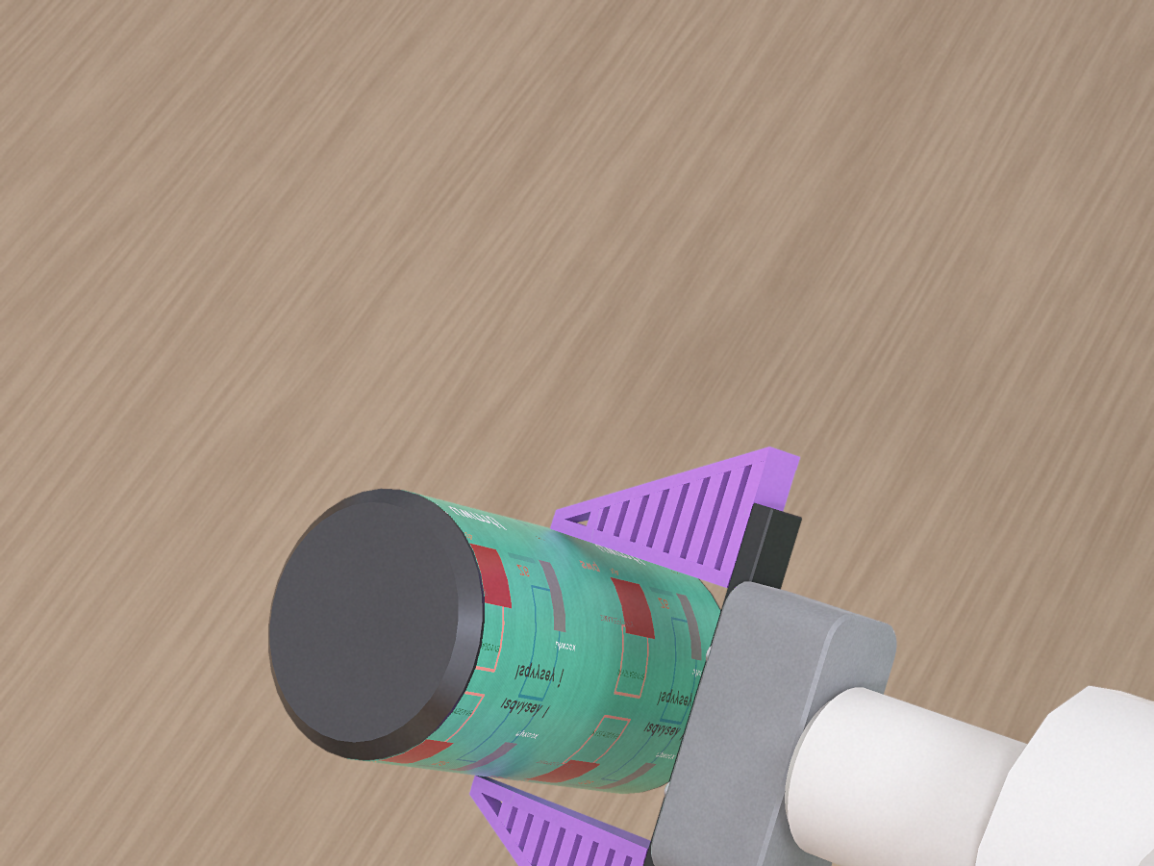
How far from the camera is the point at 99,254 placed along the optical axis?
2331mm

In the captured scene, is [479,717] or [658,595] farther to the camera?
[658,595]

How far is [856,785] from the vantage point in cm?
62.3

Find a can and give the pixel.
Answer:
(486, 646)

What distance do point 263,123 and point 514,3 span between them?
0.866 ft

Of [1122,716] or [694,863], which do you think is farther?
[694,863]

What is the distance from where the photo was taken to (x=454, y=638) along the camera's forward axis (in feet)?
2.112

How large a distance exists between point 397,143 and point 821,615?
179.7 centimetres

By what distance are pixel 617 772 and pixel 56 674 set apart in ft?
4.614

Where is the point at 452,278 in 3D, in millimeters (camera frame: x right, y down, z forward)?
(-104, -129, 2302)

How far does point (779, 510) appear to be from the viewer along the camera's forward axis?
0.667 meters

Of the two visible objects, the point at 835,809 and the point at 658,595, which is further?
the point at 658,595

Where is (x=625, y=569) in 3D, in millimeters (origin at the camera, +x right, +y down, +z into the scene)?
(13, 35, 713)

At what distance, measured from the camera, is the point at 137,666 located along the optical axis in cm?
206.6

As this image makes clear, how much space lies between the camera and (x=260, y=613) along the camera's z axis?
2.093 meters

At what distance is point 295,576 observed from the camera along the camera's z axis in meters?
0.675

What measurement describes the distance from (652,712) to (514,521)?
63mm

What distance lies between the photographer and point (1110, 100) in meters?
2.410
